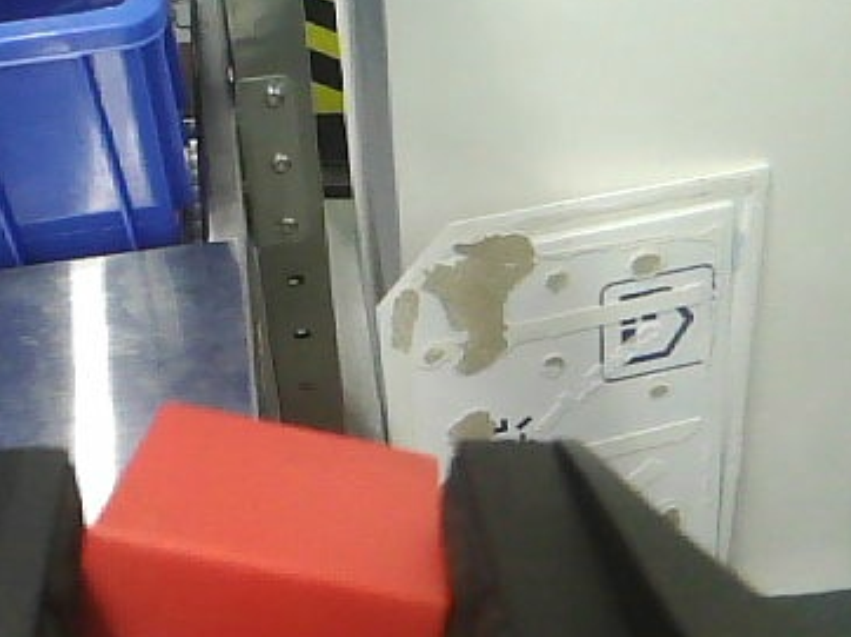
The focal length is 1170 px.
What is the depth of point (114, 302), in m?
0.615
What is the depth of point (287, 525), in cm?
9.8
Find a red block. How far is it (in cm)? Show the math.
Location: (269, 586)
Edges: (85, 604), (441, 629)
Span in the image = sqrt((441 - 85)^2 + (629 - 604)^2) = 357 px
Real span: about 2.9 cm
Distance from the camera = focal length * real span / span in the image = 1170 * 2.9 / 357 = 9.5 cm
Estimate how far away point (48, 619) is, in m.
0.085
